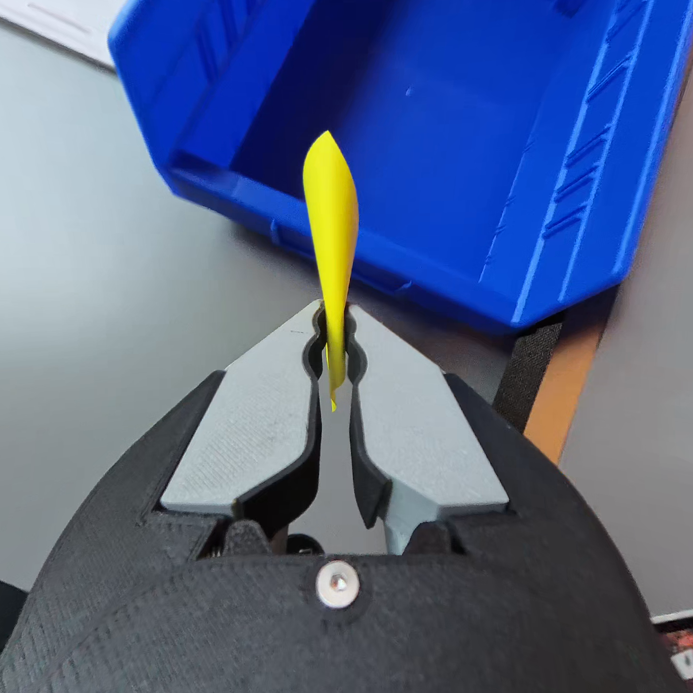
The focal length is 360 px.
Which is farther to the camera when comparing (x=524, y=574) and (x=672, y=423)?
(x=672, y=423)

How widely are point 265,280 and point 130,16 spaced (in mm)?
129

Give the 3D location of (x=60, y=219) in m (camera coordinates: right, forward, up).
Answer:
(-0.173, 0.208, 0.077)

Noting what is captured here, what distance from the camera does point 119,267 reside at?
211 millimetres

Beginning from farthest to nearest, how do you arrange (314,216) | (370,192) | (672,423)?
(370,192) > (672,423) > (314,216)

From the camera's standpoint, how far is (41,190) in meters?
0.208

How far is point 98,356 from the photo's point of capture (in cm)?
20.3

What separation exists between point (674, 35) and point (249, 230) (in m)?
0.233

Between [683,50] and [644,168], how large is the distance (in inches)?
2.50

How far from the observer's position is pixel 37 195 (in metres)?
0.208

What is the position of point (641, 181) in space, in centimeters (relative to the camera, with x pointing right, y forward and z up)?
(12.2, 14.9, 6.8)

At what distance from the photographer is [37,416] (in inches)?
7.67

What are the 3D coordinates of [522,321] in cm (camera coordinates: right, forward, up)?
(9.0, 18.6, 1.3)

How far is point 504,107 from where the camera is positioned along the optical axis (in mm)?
262

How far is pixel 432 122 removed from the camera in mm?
252

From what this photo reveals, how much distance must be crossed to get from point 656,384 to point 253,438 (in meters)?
0.194

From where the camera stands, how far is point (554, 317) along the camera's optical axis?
0.220 metres

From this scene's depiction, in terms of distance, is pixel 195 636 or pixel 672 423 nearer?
pixel 195 636

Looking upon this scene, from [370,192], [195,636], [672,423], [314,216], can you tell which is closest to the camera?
[195,636]

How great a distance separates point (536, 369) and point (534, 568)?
0.626 feet

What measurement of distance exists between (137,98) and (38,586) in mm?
168

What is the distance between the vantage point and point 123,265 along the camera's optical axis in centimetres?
21.1
